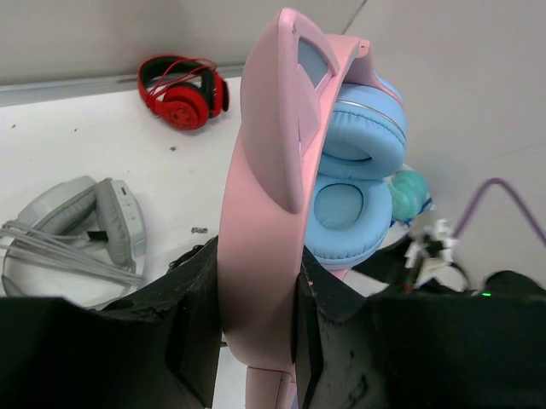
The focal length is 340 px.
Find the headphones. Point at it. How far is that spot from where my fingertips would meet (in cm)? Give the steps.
Where the fingertips would meet: at (259, 245), depth ~ 14.9 cm
Headphones: at (188, 104), depth ~ 59.3 cm
Forward = object depth - fingertip depth = 59.3 - 14.9 = 44.4 cm
Right of the fingertips ~ -14.3 cm
Down from the fingertips ~ -20.0 cm
Straight-line distance = sqrt(forward**2 + right**2 + down**2) = sqrt(44.4**2 + (-14.3)**2 + (-20.0)**2) = 50.8 cm
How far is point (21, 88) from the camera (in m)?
0.557
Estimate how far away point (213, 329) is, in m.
0.109
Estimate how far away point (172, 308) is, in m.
0.068
